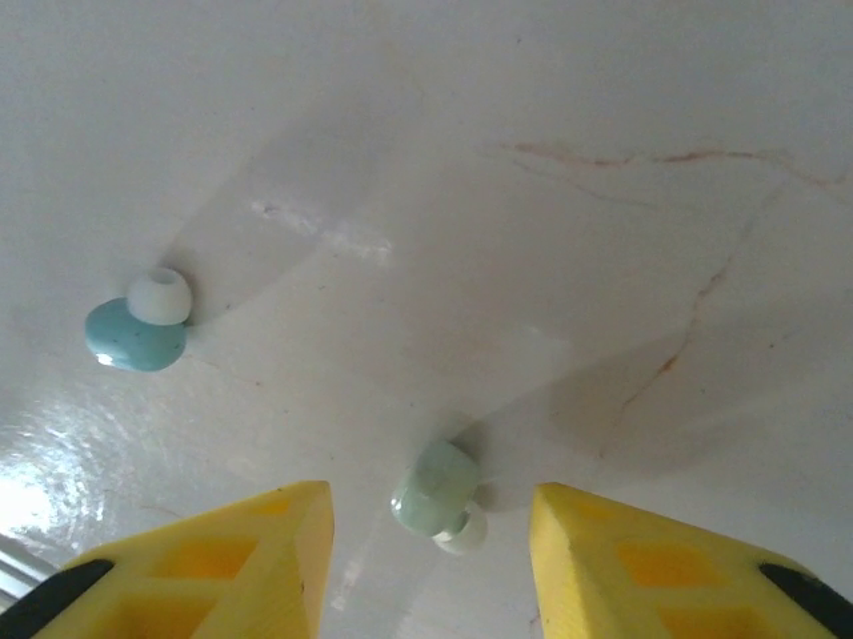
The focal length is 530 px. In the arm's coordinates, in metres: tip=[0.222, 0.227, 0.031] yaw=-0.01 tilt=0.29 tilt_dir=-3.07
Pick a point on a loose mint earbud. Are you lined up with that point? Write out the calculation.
Loose mint earbud: at (437, 490)
Spot straight below the gripper: (454, 445)
Error right in the picture ≈ -0.002 m
Error up in the picture ≈ -0.007 m
Picture right, in the arm's axes = (cos(yaw), sin(yaw)) = (cos(-0.01), sin(-0.01)) = (1.000, -0.010)
Picture up, in the arm's axes = (-sin(yaw), cos(yaw)) = (0.010, 1.000)
Move = error right × picture right + error up × picture up = -0.002 × (1.000, -0.010) + (-0.007) × (0.010, 1.000) = (-0.002, -0.007) m
New position = tip + move = (0.222, 0.227) + (-0.002, -0.007) = (0.220, 0.220) m
Distance to move = √((-0.002)² + (-0.007)²) = 0.007 m
Lined up (within 0.02 m)? 0.007 < 0.02, so yes
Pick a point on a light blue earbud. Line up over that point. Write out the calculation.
Light blue earbud: at (133, 333)
Spot straight below the gripper: (454, 445)
Error right in the picture ≈ -0.067 m
Error up in the picture ≈ 0.020 m
Picture right, in the arm's axes = (cos(yaw), sin(yaw)) = (cos(-0.01), sin(-0.01)) = (1.000, -0.010)
Picture up, in the arm's axes = (-sin(yaw), cos(yaw)) = (0.010, 1.000)
Move = error right × picture right + error up × picture up = -0.067 × (1.000, -0.010) + 0.020 × (0.010, 1.000) = (-0.067, 0.021) m
New position = tip + move = (0.222, 0.227) + (-0.067, 0.021) = (0.155, 0.248) m
Distance to move = √((-0.067)² + 0.021²) = 0.070 m
Lined up before moving (within 0.02 m)? 0.070 ≥ 0.02, so no
